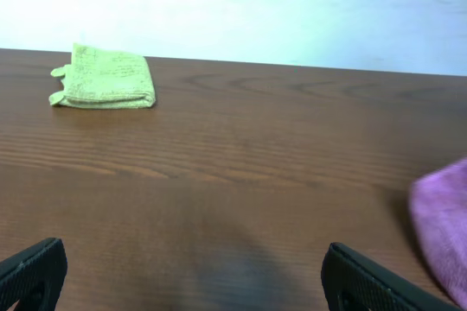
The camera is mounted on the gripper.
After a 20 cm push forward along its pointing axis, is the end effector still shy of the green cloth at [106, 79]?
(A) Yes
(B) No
A
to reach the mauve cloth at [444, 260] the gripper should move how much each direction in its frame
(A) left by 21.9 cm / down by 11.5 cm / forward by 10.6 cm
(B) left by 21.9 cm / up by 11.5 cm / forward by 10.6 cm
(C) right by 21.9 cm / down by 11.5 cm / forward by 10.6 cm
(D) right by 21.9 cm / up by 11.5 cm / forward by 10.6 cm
C
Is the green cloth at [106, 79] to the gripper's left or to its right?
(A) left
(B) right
A
